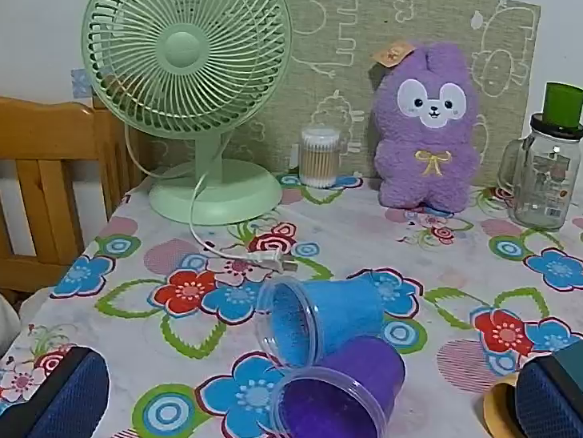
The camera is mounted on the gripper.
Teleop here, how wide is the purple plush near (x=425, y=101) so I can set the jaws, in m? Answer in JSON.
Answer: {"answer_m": 0.125}
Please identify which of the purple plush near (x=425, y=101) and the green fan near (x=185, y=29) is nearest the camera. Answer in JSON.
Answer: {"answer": "green fan"}
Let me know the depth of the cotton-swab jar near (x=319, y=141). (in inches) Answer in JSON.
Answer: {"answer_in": 26.3}
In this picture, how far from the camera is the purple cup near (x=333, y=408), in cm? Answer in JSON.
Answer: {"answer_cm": 31.6}
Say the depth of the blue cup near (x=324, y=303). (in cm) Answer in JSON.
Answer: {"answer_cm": 35.1}
